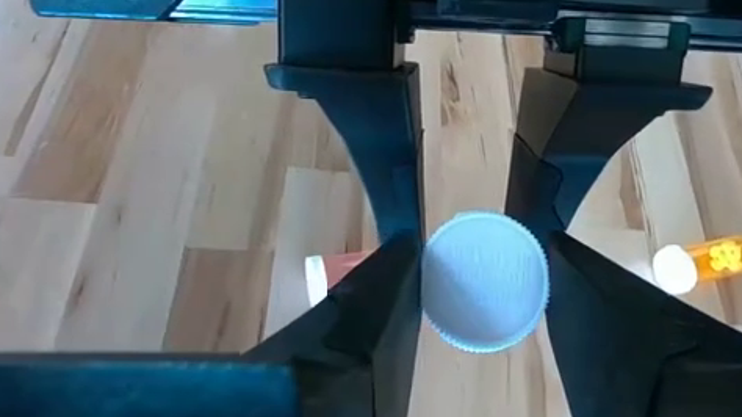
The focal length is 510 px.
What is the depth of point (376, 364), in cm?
6.0
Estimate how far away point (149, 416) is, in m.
0.035
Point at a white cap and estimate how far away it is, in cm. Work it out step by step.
Pixel: (482, 281)
Edges: (486, 212), (486, 353)
Size in the image = 353 − 212 = 141 px
Real size ≈ 2.7 cm
Depth = focal length × real size / size in the image = 510 × 2.7 / 141 = 9.8 cm
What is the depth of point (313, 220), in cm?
27.3
